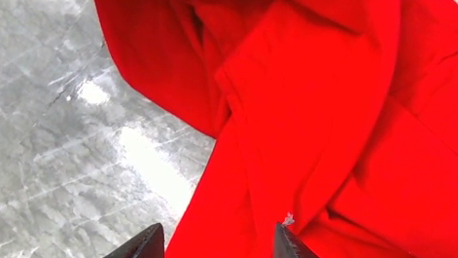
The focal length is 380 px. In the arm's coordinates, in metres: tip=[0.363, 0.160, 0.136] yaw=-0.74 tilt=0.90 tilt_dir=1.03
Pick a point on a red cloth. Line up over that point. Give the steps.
Red cloth: pixel (362, 113)
Where the gripper would land: (258, 216)
Gap right in the image ≈ 0.061 m
Gap up in the image ≈ 0.061 m
Image right, in the arm's axes = (cos(yaw), sin(yaw)) = (cos(-0.74), sin(-0.74)) = (0.738, -0.674)
Image up, in the arm's axes = (-sin(yaw), cos(yaw)) = (0.674, 0.738)
Move = gap right × image right + gap up × image up = 0.061 × (0.738, -0.674) + 0.061 × (0.674, 0.738) = (0.086, 0.004) m
New position = tip + move = (0.363, 0.160) + (0.086, 0.004) = (0.449, 0.164) m
Distance to move = √(0.086² + 0.004²) = 0.086 m
Lined up to begin with (within 0.02 m)? 0.086 ≥ 0.02, so no
